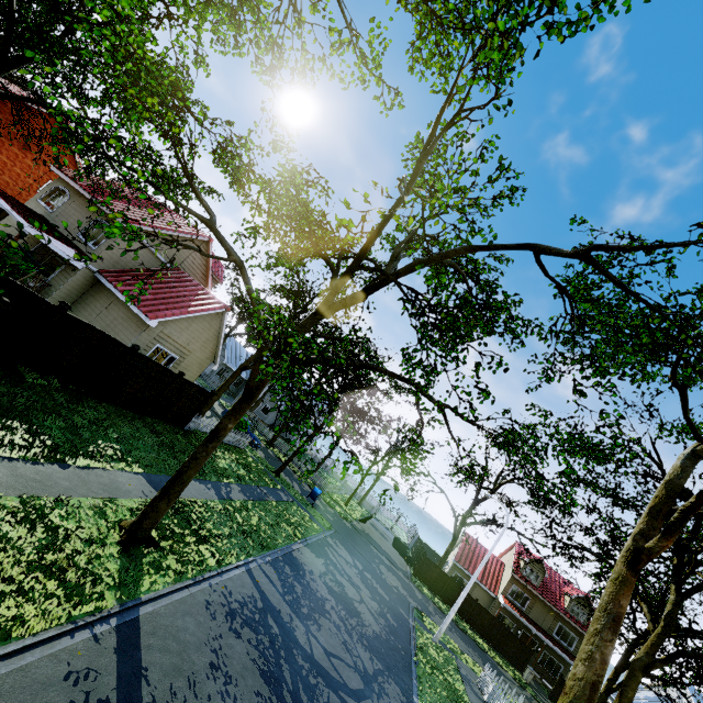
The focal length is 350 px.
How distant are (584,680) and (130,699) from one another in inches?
703

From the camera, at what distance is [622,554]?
54.6 ft

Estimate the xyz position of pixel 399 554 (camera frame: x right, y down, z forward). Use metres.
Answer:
(5.49, 23.28, 40.38)

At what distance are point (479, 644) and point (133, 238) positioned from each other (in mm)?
37609

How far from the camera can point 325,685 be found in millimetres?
9016

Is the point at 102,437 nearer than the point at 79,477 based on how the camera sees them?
No

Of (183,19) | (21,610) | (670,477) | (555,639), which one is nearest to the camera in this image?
(21,610)

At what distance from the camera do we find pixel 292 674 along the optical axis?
27.7 ft

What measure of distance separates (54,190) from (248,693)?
28619 millimetres

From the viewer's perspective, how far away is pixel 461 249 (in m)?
8.16

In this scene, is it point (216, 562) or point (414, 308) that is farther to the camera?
point (216, 562)

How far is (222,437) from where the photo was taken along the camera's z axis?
8961mm

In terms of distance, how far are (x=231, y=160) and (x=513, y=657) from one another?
147 ft

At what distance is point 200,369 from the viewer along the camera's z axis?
23.1 m

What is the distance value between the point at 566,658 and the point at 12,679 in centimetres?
4474

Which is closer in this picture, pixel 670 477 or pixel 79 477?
pixel 79 477

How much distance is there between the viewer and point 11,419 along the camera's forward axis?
865 cm

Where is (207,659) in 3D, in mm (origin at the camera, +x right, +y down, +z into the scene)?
(-2859, 6098, 6957)

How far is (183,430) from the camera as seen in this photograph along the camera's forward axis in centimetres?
1841

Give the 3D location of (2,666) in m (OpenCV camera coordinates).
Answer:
(-4.46, 4.03, 4.50)

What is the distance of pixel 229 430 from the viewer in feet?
29.6

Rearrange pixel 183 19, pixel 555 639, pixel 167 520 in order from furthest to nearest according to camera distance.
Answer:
pixel 555 639 → pixel 183 19 → pixel 167 520

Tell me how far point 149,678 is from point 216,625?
7.95 ft
